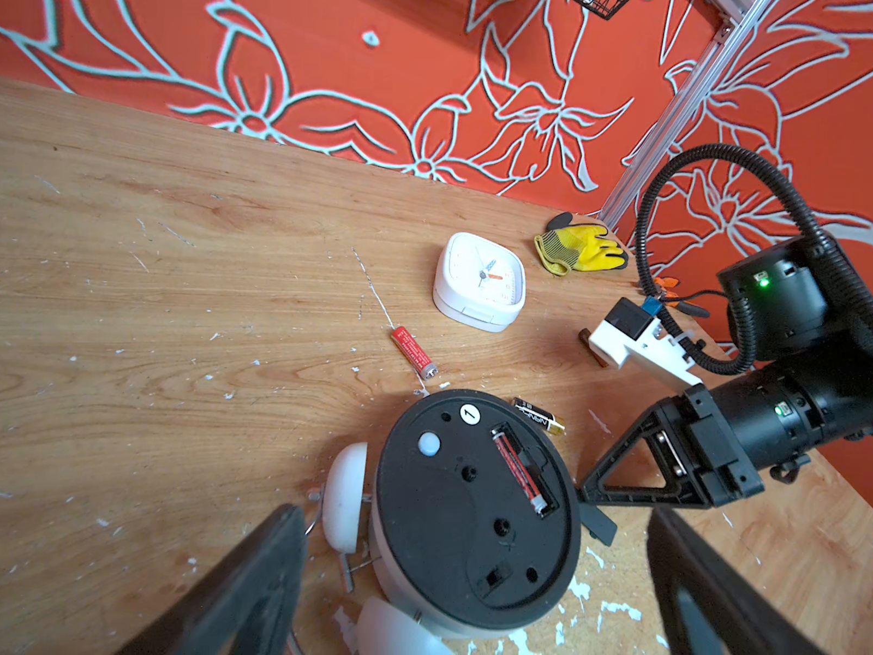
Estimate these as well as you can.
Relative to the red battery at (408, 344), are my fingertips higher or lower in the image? lower
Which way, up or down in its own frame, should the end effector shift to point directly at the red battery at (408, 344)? down
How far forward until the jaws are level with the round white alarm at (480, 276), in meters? 0.296 meters
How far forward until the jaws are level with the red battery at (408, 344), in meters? 0.198 meters
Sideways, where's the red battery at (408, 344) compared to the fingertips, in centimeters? 6.3 centimeters to the left
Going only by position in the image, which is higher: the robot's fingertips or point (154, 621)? the robot's fingertips
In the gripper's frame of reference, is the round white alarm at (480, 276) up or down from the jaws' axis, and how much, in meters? 0.049 meters down
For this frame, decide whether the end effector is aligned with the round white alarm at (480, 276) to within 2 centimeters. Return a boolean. false
